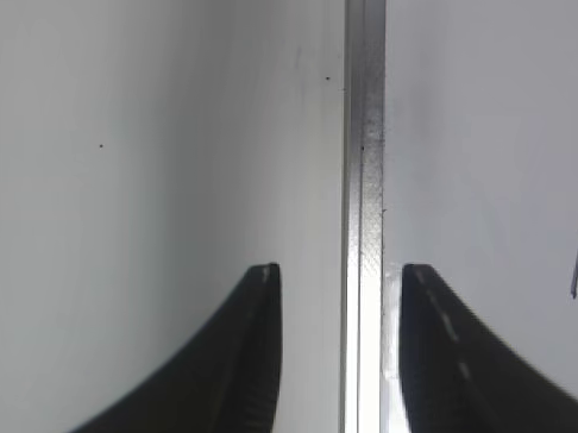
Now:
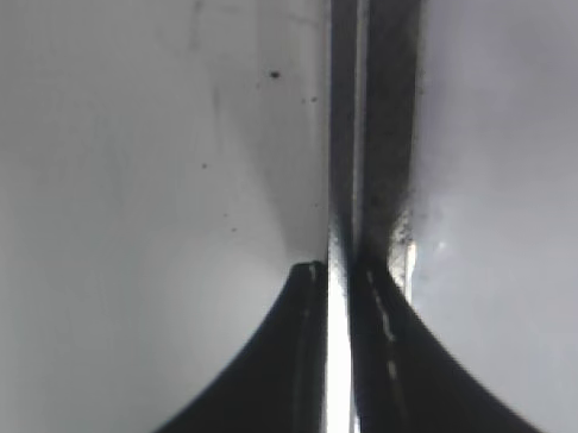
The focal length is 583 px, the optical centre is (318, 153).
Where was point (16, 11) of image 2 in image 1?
[232, 53]
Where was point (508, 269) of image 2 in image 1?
[428, 166]
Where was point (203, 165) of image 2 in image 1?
[296, 117]
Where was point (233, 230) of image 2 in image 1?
[307, 147]
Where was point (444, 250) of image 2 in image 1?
[399, 155]
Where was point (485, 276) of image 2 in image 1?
[418, 169]
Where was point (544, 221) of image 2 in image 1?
[440, 142]
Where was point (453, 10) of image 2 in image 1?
[396, 53]
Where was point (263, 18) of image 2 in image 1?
[324, 56]
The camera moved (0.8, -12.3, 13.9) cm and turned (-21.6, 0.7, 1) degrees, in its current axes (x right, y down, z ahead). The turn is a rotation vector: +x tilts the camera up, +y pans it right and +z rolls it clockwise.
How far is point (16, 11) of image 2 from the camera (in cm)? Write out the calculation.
Same point in image 1: (232, 53)
Lens distortion: small
With the camera's turn undone = (232, 53) rotated by (21.6, -0.7, -1) degrees = (207, -200)
Parallax in y = -200 − 11 = -211 px
Pixels from centre = -200 − 153 = -353 px
Depth = (focal length × move down − pixels from centre × move ahead) ÷ parallax = (583 × (-12.3) − (-353) × 13.9) ÷ (-211) = (-7170.9 − (-4906.7)) ÷ (-211) = -2264.2 ÷ (-211) = 10.7 cm
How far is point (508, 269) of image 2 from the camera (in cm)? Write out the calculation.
Same point in image 1: (428, 166)
Lens distortion: small
With the camera's turn undone = (428, 166) rotated by (21.6, -0.7, -1) degrees = (426, -65)
Parallax in y = -65 − 269 = -334 px
Pixels from centre = -65 − 153 = -218 px
Depth = (focal length × move down − pixels from centre × move ahead) ÷ parallax = (583 × (-12.3) − (-218) × 13.9) ÷ (-334) = (-7170.9 − (-3030.2)) ÷ (-334) = -4140.7 ÷ (-334) = 12.4 cm
